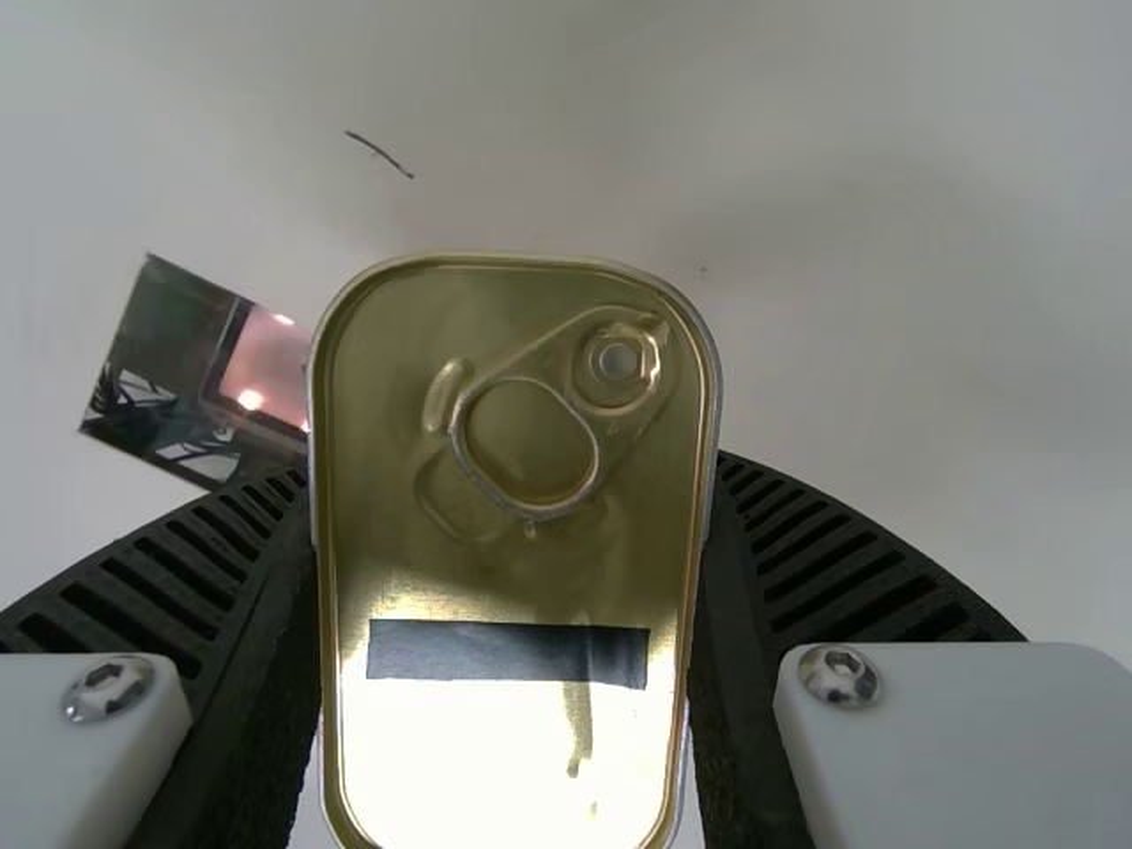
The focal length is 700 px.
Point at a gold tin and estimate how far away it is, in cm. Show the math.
Location: (517, 565)
Endpoints: (317, 551), (699, 551)
Apparent span = 699 − 317 = 382 px
Actual span ≈ 5.1 cm
Depth = focal length × actual span / apparent span = 700 × 5.1 / 382 = 9.3 cm
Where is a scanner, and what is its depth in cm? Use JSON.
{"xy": [260, 370], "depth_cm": 21.2}
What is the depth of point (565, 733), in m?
0.095
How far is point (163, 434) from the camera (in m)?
0.215
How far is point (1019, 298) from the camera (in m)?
0.205
